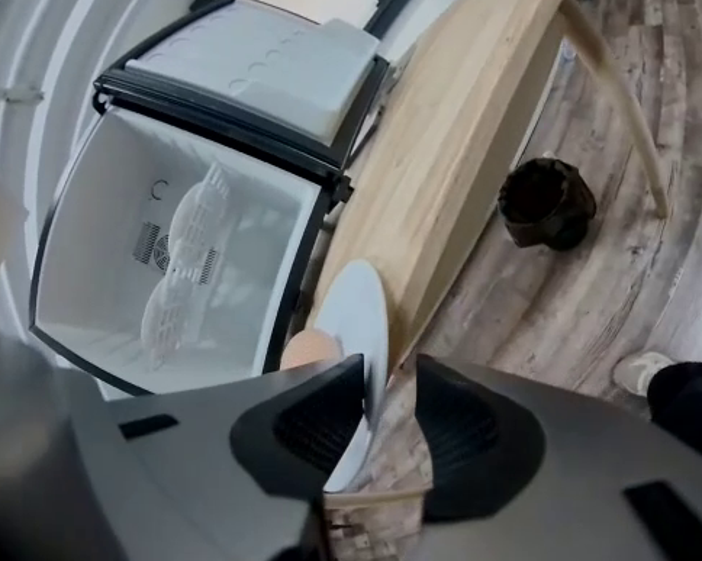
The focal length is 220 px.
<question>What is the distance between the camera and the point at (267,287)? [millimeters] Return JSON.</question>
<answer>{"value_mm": 511}</answer>
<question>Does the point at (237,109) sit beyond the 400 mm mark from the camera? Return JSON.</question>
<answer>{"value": false}</answer>
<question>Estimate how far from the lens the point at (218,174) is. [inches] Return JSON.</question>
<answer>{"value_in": 12.9}</answer>
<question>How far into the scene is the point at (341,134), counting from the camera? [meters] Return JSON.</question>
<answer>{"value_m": 0.290}</answer>
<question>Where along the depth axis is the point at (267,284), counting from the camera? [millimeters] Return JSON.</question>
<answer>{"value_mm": 511}</answer>
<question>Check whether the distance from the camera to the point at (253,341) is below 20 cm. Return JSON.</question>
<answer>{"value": false}</answer>
